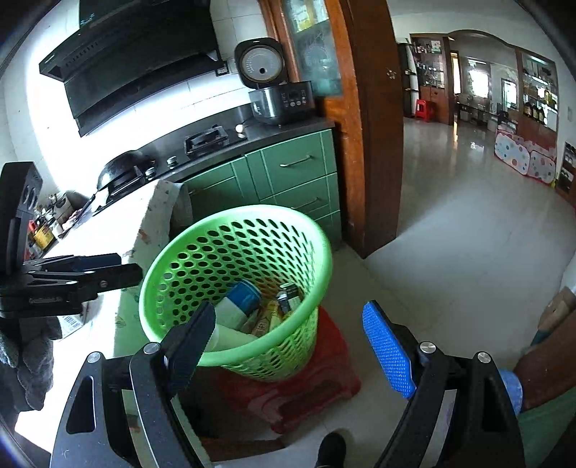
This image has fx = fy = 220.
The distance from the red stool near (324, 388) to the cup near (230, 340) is 441 mm.
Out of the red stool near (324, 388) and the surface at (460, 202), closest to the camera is the red stool near (324, 388).
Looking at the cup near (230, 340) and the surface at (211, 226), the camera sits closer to the cup near (230, 340).
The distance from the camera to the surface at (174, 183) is 720 mm.
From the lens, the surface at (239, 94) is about 1023 mm away.
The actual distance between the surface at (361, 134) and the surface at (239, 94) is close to 750 mm.
